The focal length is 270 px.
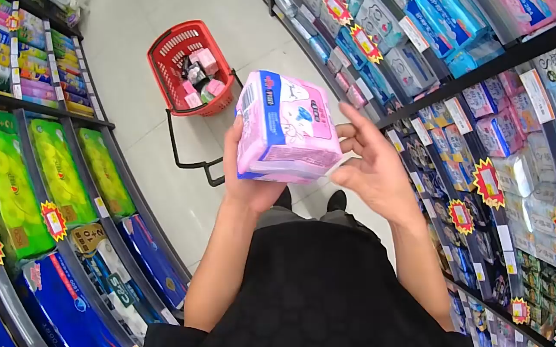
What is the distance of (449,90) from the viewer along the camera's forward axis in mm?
543

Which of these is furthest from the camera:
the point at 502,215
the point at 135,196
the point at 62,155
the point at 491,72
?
the point at 135,196

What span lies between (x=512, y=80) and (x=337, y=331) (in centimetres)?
68.7

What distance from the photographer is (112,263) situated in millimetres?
905

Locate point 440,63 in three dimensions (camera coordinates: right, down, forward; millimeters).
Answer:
(395, -274, 520)

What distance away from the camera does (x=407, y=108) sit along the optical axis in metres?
0.793

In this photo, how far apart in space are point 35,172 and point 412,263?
115.4 centimetres

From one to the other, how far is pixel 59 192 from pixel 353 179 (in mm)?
1097

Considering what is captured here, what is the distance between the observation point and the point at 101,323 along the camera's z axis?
63.1 centimetres

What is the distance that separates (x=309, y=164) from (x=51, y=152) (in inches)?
44.84

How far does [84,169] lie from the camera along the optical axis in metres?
1.024

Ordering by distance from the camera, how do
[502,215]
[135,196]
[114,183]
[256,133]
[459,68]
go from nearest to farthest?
[256,133]
[459,68]
[502,215]
[114,183]
[135,196]

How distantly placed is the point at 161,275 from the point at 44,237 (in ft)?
2.053

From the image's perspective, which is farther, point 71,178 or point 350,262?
point 71,178

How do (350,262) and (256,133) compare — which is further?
(350,262)

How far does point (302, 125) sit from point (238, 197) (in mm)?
131

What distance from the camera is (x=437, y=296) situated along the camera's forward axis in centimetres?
29.4

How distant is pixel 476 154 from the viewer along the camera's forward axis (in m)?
0.546

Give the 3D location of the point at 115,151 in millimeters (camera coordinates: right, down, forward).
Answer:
(-977, -141, 1390)

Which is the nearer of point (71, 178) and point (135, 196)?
point (71, 178)

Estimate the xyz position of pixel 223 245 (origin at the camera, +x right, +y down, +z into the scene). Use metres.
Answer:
(-0.075, 0.098, 0.347)

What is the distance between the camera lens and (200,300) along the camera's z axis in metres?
0.341

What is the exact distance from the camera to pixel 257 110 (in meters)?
0.263
